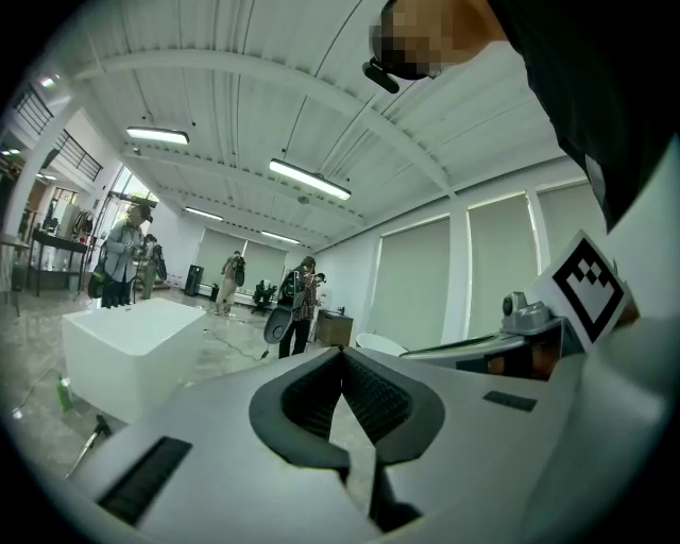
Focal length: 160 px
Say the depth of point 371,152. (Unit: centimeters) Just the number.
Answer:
176
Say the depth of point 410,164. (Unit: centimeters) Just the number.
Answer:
179
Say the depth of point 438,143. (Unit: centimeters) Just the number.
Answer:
138
